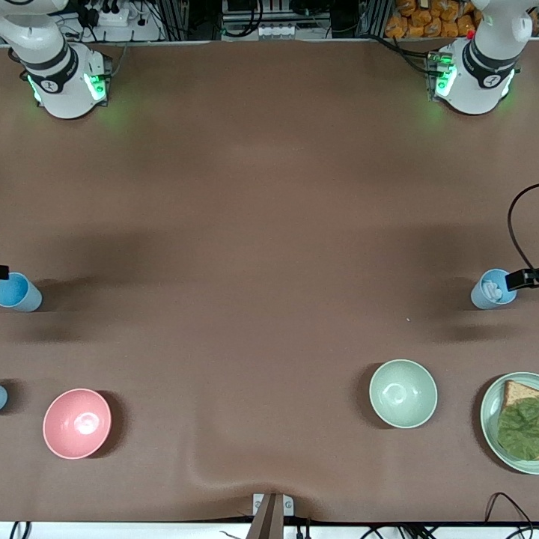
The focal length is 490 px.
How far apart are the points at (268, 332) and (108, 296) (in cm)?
37.1
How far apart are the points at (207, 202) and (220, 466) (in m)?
0.59
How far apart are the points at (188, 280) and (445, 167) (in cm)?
68.0
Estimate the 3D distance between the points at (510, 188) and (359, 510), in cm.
81.1
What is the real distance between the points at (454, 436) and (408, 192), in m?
0.56
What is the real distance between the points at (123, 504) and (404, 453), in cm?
56.2
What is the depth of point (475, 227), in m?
1.15
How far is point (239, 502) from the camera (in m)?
0.95
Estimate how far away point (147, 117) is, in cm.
128.0
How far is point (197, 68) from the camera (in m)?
1.32
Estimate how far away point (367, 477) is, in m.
0.96
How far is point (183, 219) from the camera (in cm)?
117.6
